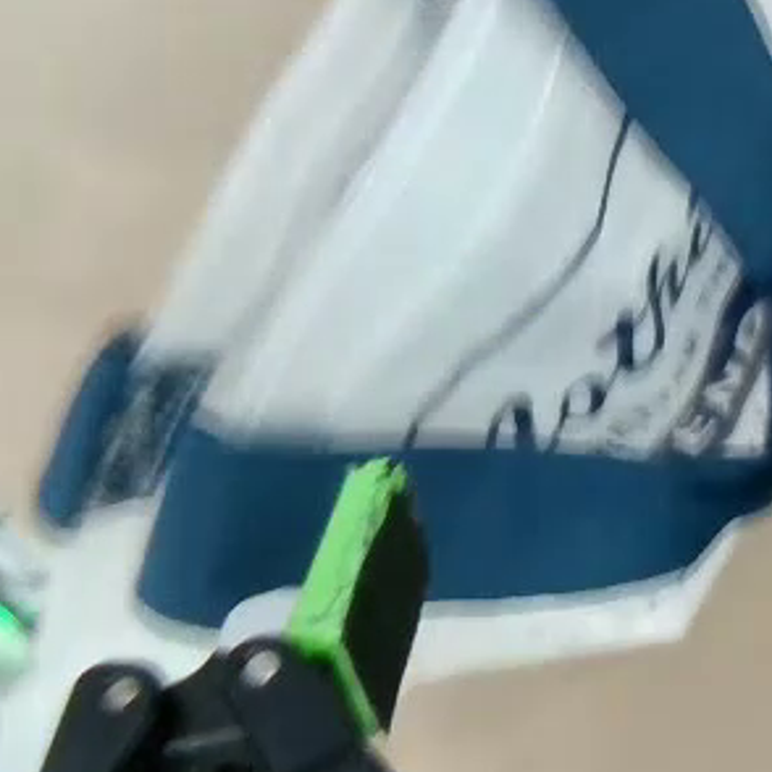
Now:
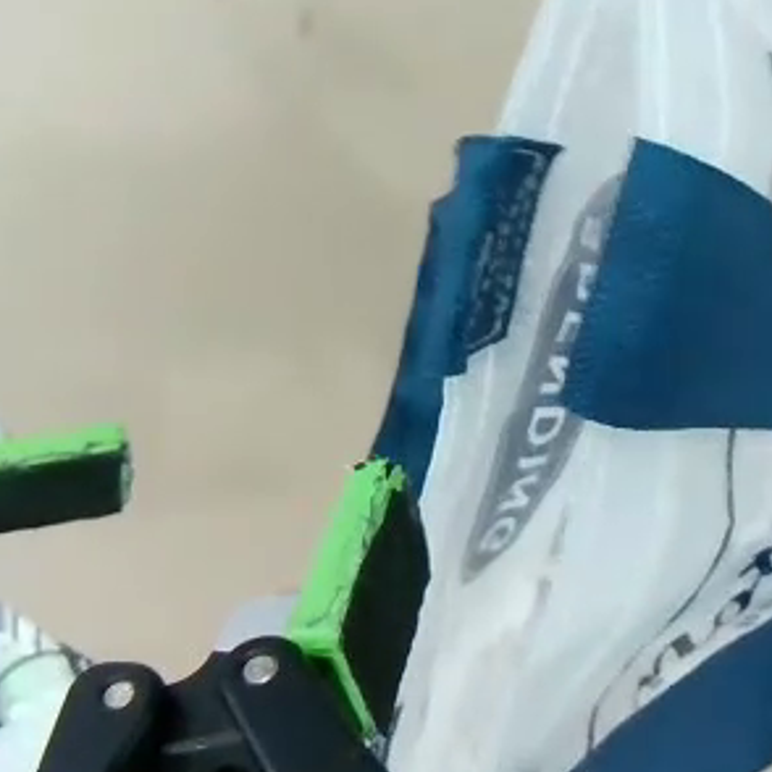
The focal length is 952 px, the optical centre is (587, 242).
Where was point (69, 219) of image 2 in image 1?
[72, 9]
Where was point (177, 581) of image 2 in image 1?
[59, 386]
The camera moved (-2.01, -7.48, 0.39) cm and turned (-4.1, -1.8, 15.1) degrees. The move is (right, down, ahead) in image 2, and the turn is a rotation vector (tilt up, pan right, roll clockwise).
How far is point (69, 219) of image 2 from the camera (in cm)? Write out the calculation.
Same point in image 1: (72, 9)
Lens distortion: too large to triangulate
Estimated depth ≈ 47.7 cm
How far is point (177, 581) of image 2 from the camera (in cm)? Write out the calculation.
Same point in image 1: (59, 386)
Lens distortion: too large to triangulate
Estimated depth ≈ 48.5 cm
